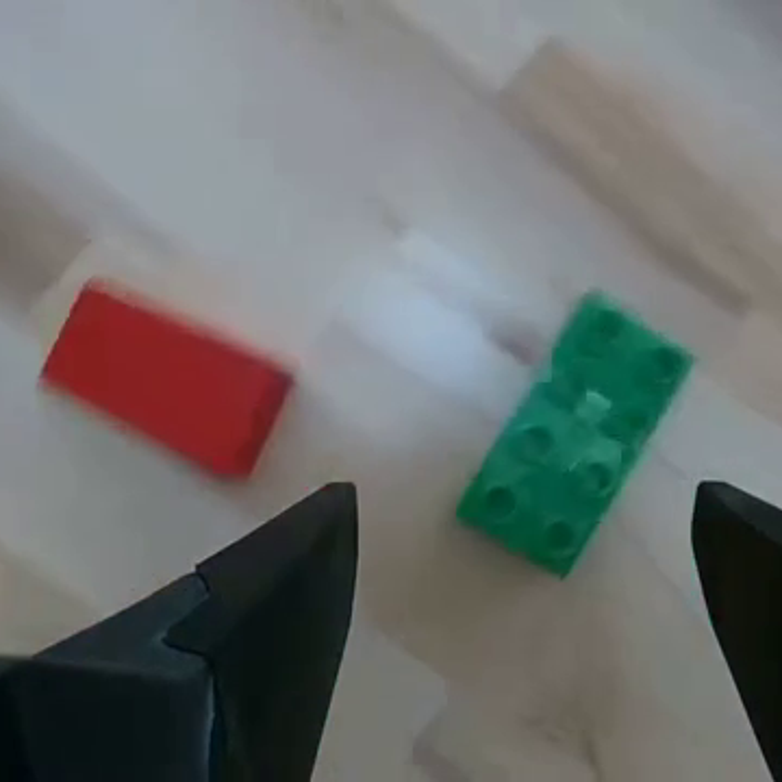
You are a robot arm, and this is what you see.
[request] Of the red block seen at (146,366) or the pinched green block seen at (565,452), which one would someone be wrong to call the one on the right in this photo? Answer in JSON.
[reply] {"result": "the red block"}
[request] From the camera's view, is it untrue that the red block seen at (146,366) is not to the right of the pinched green block seen at (565,452)? Answer in JSON.
[reply] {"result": "no"}
